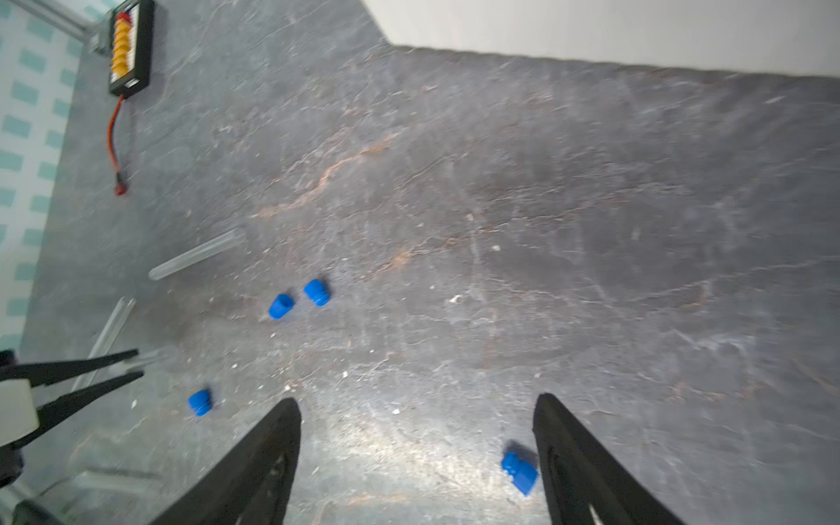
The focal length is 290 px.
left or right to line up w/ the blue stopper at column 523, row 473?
right
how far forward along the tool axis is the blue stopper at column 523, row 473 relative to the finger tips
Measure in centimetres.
4.6 centimetres
